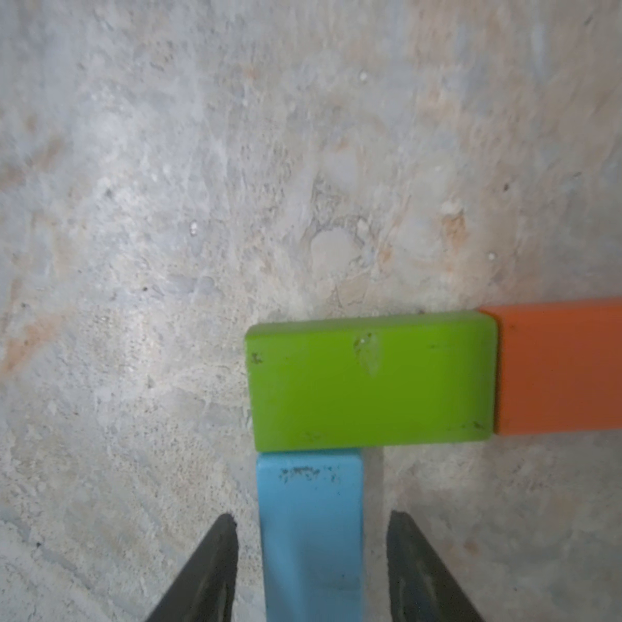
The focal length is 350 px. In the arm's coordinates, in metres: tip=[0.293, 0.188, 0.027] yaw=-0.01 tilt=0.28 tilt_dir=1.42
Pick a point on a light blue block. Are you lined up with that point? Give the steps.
Light blue block: pixel (311, 484)
Going straight down, the gripper lands at: (313, 528)
Error right in the picture ~ 0.000 m
Error up in the picture ~ 0.013 m
Picture right, in the arm's axes = (cos(yaw), sin(yaw)) = (cos(-0.01), sin(-0.01)) = (1.000, -0.010)
Picture up, in the arm's axes = (-sin(yaw), cos(yaw)) = (0.010, 1.000)
Move = error right * picture right + error up * picture up = 0.000 * (1.000, -0.010) + 0.013 * (0.010, 1.000) = (0.000, 0.013) m
Target = tip + move = (0.293, 0.188) + (0.000, 0.013) = (0.293, 0.201) m
Length of the move = sqrt(0.000**2 + 0.013**2) = 0.013 m
Lined up (within 0.02 m)? 0.013 < 0.02, so yes
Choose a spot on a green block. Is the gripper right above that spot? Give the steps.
Green block: pixel (369, 382)
Going straight down, the gripper lands at: (313, 528)
Error right in the picture ~ 0.014 m
Error up in the picture ~ 0.039 m
Picture right, in the arm's axes = (cos(yaw), sin(yaw)) = (cos(-0.01), sin(-0.01)) = (1.000, -0.010)
Picture up, in the arm's axes = (-sin(yaw), cos(yaw)) = (0.010, 1.000)
Move = error right * picture right + error up * picture up = 0.014 * (1.000, -0.010) + 0.039 * (0.010, 1.000) = (0.014, 0.039) m
Target = tip + move = (0.293, 0.188) + (0.014, 0.039) = (0.307, 0.227) m
Length of the move = sqrt(0.014**2 + 0.039**2) = 0.041 m
Lined up (within 0.02 m)? 0.041 >= 0.02, so no
